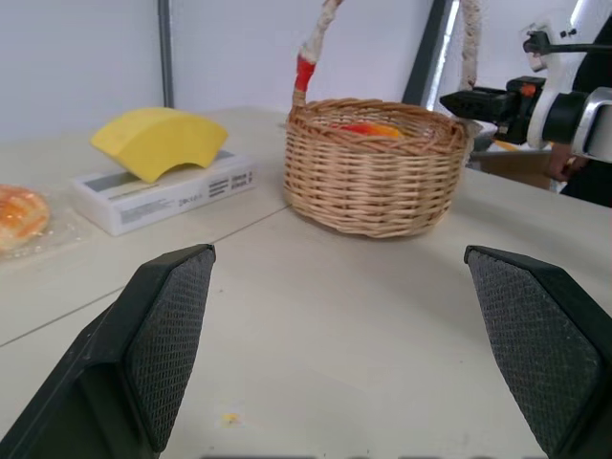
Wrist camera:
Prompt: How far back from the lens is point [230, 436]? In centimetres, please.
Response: about 19.8 centimetres

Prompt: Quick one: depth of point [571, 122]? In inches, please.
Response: about 13.5 inches

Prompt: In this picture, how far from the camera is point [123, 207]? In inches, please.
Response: about 14.2 inches

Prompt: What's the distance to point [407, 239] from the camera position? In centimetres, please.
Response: about 41.5 centimetres

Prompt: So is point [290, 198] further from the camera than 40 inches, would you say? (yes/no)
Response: no

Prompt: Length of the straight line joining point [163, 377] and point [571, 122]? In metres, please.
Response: about 0.406 metres

